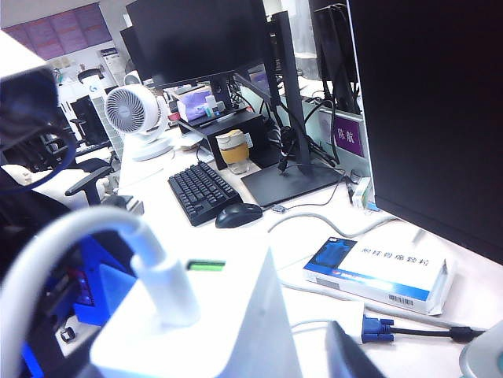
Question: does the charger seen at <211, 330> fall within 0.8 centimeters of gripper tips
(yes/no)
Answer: no

